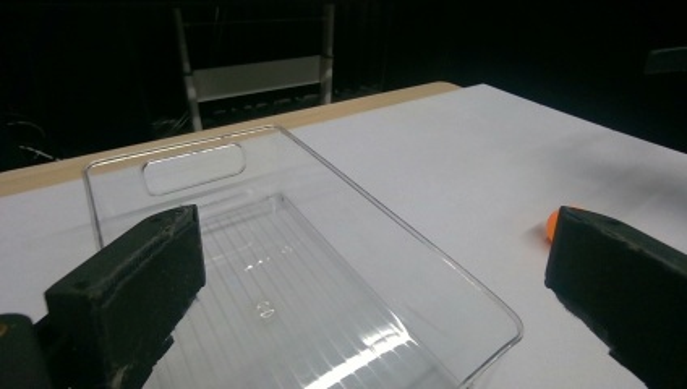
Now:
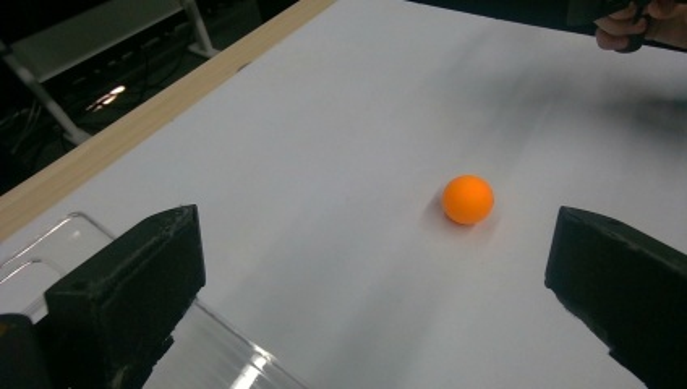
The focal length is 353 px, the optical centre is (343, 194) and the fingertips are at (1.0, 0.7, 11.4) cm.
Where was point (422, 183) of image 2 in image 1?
[525, 214]
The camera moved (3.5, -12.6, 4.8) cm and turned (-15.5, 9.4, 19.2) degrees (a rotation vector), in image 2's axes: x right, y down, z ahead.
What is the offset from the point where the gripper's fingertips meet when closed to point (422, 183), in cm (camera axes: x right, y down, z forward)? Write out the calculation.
In image 1: (525, 214)
Lens distortion: small
Corrected for the turn = (525, 214) rotated by (15.5, -9.4, -19.2) degrees = (444, 70)
Shift in y = 70 - 183 = -113 px
Pixels from centre = 70 - 194 = -124 px
Depth = (focal length * move down - pixels from centre * move ahead) / shift = (353 * (-12.6) - (-124) * 4.8) / (-113) = (-4447.8 - (-595.2)) / (-113) = -3852.6 / (-113) = 34.1 cm
Right of the camera = (x - centre x) * depth / focal length = (422 - 343) * 34.1 / 353 = 7.6 cm
Down from the camera = (y - centre y) * depth / focal length = (183 - 194) * 34.1 / 353 = -1.1 cm
From the fingertips = (right, down, depth) - fingertips = (7.6, -1.1, 34.1) - (1.0, 0.7, 11.4) = (6.6, -1.8, 22.7) cm
Would closing now pinch that exact spot? no
